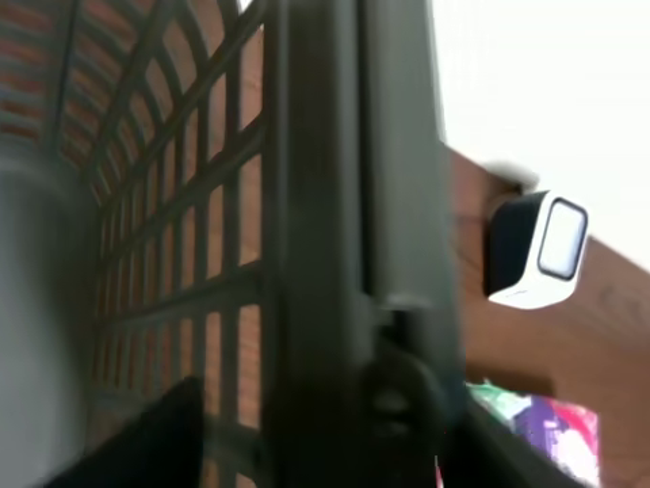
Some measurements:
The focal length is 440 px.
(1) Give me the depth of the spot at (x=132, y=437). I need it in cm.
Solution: 6.6cm.
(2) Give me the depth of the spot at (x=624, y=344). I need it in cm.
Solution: 64.3cm.
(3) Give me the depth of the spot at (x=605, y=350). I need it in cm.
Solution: 61.4cm.
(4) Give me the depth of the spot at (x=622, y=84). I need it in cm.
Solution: 39.5cm.
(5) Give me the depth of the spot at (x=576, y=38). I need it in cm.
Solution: 36.2cm.
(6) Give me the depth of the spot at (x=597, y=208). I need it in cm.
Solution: 58.5cm.
